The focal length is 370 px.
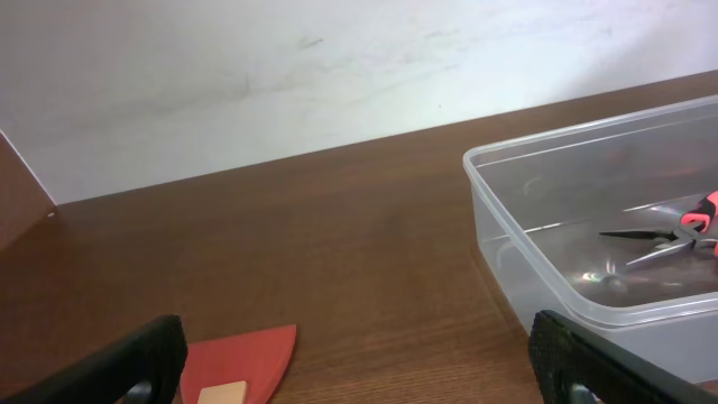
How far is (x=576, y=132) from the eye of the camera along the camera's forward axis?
0.992 ft

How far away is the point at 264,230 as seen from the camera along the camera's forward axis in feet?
1.465

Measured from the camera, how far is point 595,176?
12.88 inches

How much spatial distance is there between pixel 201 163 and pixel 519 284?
1.762ft

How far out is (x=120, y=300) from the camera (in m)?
0.388

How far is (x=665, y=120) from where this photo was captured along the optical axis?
0.303m

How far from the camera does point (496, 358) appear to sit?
0.837 ft

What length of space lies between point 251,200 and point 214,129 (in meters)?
0.156

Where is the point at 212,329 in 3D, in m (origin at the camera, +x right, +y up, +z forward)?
(-0.134, -0.114, 0.329)

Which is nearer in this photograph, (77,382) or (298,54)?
(77,382)

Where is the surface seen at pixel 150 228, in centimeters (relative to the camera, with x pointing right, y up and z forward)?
(-29.4, -3.5, 50.7)

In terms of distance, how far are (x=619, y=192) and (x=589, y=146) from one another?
2.64 inches

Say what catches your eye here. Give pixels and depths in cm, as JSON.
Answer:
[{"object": "container", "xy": [527, 279], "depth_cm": 23.6}]

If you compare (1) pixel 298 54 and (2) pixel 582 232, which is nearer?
(2) pixel 582 232

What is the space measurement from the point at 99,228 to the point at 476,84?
24.35 inches

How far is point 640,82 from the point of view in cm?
59.6

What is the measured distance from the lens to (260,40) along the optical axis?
52.8 cm

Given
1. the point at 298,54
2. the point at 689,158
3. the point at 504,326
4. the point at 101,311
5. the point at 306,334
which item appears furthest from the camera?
the point at 298,54
